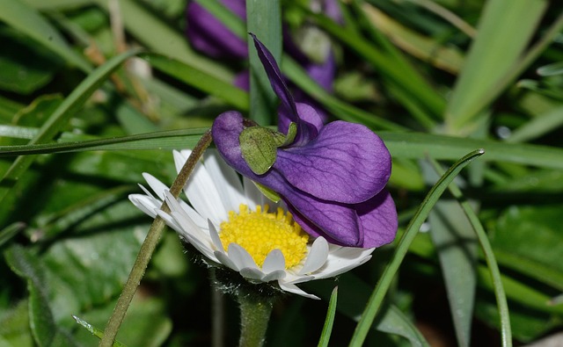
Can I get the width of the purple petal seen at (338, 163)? About 0.7cm
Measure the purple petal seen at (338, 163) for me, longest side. About 1.0cm
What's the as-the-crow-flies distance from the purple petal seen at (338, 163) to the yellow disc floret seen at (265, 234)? About 1.1cm
